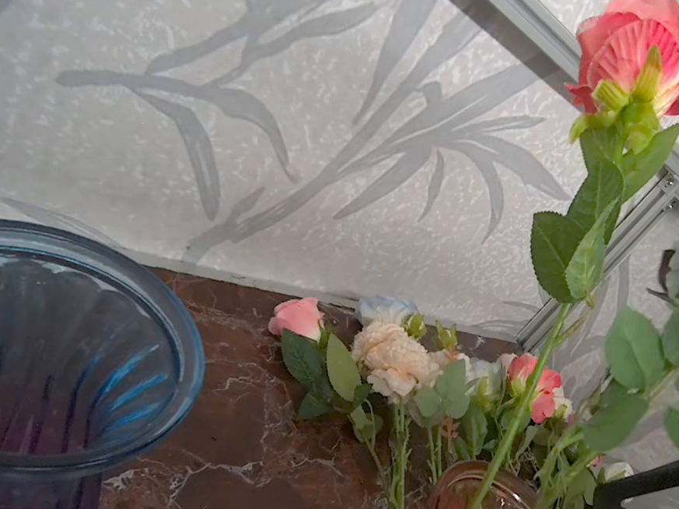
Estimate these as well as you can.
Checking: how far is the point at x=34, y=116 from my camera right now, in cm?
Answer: About 52 cm.
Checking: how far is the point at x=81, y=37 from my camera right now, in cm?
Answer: About 49 cm.
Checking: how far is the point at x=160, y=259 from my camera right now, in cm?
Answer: About 62 cm.
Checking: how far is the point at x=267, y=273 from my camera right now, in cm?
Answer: About 68 cm.
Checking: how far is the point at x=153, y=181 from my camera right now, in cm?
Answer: About 58 cm.
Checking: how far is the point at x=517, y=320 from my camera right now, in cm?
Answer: About 92 cm.
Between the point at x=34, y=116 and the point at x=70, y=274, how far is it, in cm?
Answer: About 33 cm.
